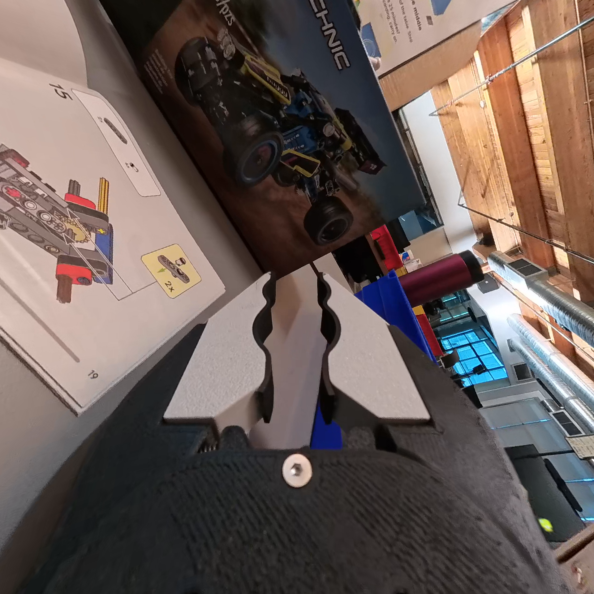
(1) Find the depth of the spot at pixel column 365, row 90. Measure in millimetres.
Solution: 160 mm
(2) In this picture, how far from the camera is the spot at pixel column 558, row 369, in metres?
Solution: 4.818 m
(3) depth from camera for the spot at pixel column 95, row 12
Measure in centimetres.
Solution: 17.1 cm
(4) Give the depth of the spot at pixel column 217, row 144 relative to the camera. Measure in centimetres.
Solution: 19.1 cm
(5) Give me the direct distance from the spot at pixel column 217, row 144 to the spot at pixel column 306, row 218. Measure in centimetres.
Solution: 8.8 cm
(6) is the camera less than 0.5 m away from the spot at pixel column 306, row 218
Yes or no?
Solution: Yes
